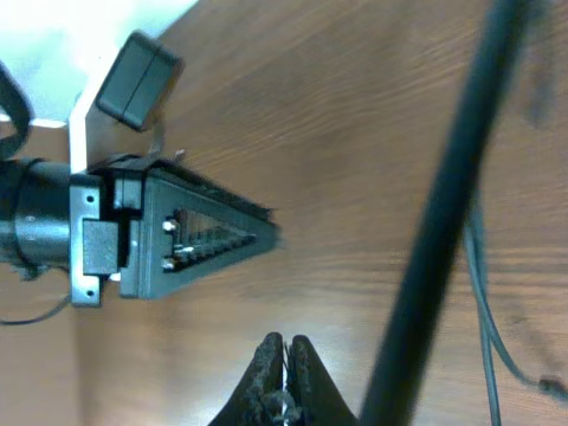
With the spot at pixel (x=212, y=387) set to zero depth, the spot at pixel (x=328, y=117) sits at -144 millimeters.
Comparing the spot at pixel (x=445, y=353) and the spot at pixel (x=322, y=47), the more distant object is the spot at pixel (x=322, y=47).
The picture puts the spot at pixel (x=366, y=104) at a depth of 360 millimeters.
